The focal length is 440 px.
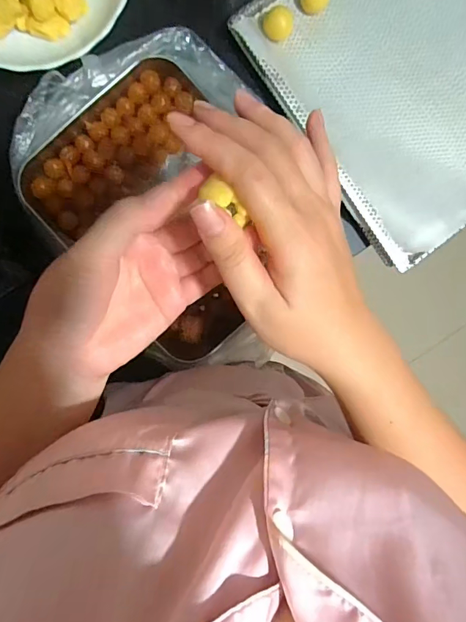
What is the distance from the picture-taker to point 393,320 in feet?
5.50

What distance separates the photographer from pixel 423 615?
6.44 inches

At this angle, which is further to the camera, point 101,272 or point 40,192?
point 40,192

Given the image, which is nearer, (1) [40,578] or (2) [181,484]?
(1) [40,578]

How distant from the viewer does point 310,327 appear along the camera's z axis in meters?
0.23

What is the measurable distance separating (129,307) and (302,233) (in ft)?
0.36

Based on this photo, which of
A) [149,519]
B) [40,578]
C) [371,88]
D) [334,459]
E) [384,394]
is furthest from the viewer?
[371,88]

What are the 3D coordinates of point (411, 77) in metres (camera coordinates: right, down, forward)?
(0.191, -0.249, 0.467)

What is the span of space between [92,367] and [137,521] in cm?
9.7

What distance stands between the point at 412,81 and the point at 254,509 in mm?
469

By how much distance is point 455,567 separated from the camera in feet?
0.58

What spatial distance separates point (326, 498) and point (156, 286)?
148 mm

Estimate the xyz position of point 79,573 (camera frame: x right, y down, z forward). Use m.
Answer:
(-0.056, 0.097, 0.161)

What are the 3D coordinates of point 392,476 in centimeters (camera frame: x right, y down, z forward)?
(7.3, 7.6, 20.1)

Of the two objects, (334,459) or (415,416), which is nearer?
(334,459)

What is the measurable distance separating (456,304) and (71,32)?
1490 millimetres

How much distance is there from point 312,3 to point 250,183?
1.163 feet

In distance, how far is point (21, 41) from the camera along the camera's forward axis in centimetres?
41.2

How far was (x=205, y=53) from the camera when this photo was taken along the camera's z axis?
0.42m

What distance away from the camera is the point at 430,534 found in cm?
18.4

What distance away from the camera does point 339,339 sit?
0.23 meters

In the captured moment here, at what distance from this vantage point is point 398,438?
261 mm

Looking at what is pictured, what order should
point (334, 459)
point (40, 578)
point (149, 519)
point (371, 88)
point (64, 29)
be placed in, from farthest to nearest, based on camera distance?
point (371, 88), point (64, 29), point (334, 459), point (149, 519), point (40, 578)
